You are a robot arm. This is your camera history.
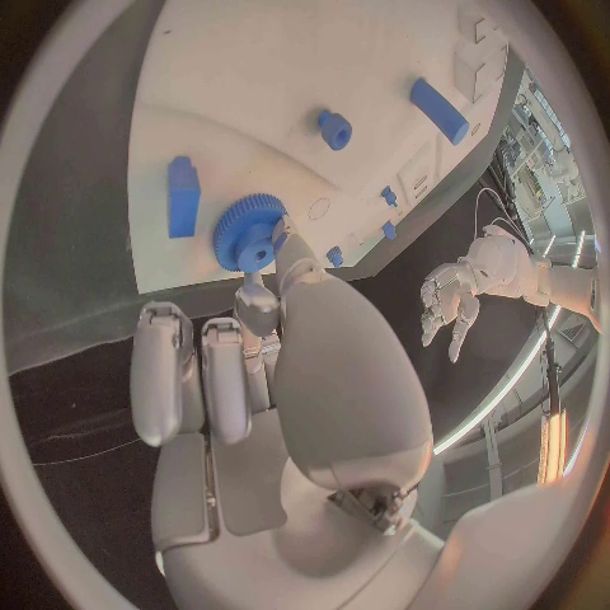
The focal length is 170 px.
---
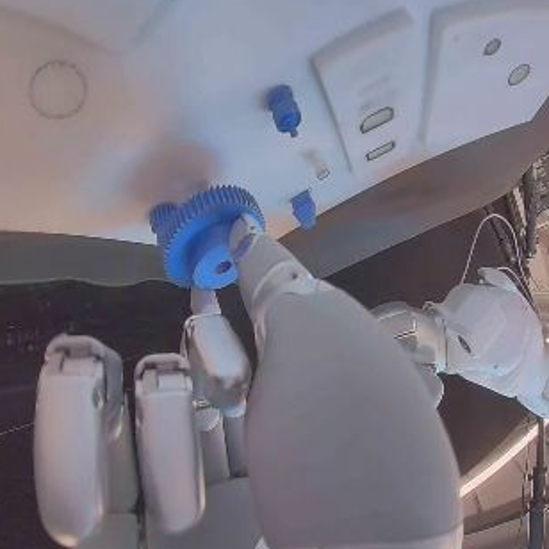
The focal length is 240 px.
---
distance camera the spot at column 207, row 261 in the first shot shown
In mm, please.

Approximately 127 mm.

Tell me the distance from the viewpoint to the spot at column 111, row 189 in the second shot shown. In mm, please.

Approximately 123 mm.

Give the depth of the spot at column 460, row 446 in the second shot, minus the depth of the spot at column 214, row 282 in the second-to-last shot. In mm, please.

696 mm.

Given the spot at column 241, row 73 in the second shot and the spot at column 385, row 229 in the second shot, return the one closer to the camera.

The spot at column 241, row 73 in the second shot.

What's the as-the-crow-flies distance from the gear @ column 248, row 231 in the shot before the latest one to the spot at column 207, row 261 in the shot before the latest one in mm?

Approximately 45 mm.

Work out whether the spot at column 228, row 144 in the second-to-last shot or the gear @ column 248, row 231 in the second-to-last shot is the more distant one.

The gear @ column 248, row 231 in the second-to-last shot.

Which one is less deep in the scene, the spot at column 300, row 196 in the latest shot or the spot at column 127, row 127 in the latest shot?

The spot at column 127, row 127 in the latest shot.

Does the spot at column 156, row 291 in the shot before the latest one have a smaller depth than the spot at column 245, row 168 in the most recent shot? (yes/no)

Yes.

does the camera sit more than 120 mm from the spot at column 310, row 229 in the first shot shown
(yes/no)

Yes.

